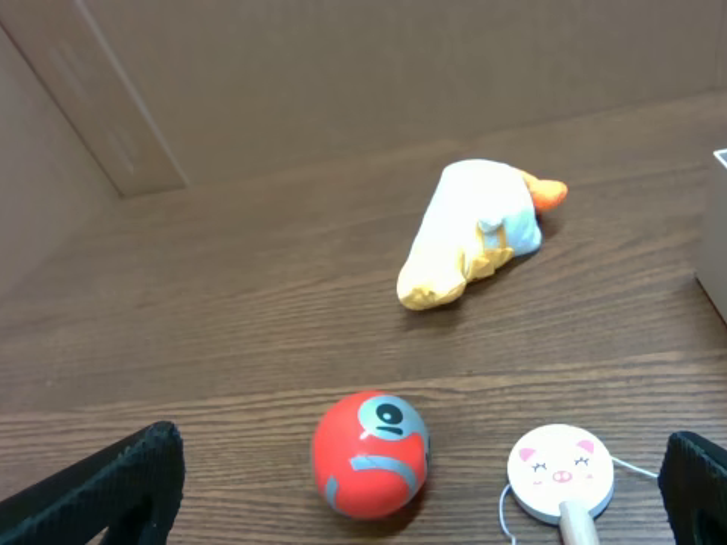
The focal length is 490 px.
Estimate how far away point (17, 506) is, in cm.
6.2
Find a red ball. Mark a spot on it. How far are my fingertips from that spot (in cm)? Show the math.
Where the fingertips would meet: pixel (421, 448), depth ≈ 9.5 cm
Red ball: pixel (371, 439), depth ≈ 22.1 cm
Forward = object depth − fingertip depth = 22.1 − 9.5 = 12.6 cm
Right of the fingertips ≈ -2.4 cm
Down from the fingertips ≈ 4.1 cm
Straight-line distance = √(forward² + right² + down²) = √(12.6² + (-2.4)² + 4.1²) = 13.5 cm
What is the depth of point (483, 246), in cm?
34.9
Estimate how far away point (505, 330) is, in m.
0.33
